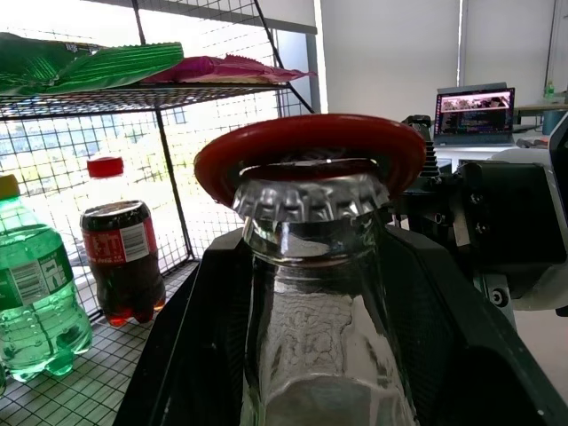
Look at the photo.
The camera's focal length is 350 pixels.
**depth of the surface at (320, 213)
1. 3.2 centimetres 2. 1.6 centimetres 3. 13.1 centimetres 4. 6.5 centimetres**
4. 6.5 centimetres

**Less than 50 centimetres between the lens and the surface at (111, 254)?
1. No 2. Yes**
2. Yes

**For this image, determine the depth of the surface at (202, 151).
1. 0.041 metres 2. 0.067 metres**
2. 0.067 metres

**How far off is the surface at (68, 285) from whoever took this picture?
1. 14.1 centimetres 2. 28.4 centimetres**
2. 28.4 centimetres

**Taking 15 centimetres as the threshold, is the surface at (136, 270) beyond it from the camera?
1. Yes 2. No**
1. Yes

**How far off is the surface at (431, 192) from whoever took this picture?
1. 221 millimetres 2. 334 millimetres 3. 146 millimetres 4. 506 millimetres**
3. 146 millimetres

